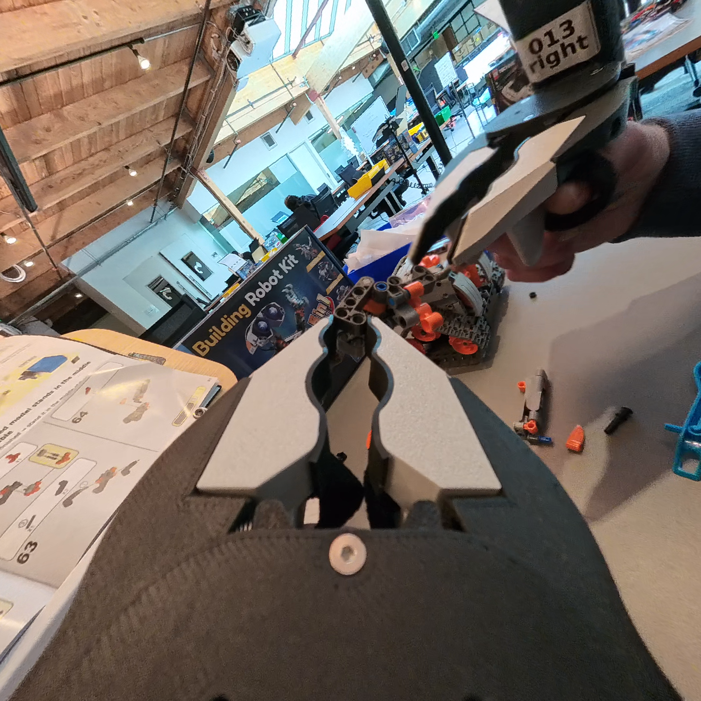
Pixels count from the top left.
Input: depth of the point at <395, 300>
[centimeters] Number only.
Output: 14
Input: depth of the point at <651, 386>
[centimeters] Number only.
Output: 23
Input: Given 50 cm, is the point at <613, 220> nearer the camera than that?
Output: yes
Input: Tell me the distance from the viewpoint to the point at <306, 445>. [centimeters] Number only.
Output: 7
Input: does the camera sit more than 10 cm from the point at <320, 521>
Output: yes
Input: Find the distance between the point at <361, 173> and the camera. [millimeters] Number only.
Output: 3556
